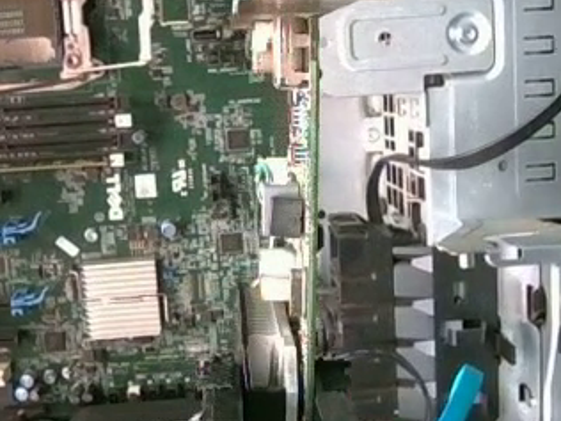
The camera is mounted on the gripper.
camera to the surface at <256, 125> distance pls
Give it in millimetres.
392mm
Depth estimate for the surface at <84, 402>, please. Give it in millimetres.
405mm
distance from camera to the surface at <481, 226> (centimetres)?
30.9cm
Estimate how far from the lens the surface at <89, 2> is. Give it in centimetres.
37.1cm
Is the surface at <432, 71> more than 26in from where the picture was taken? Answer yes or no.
no
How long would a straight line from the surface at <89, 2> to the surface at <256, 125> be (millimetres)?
113mm
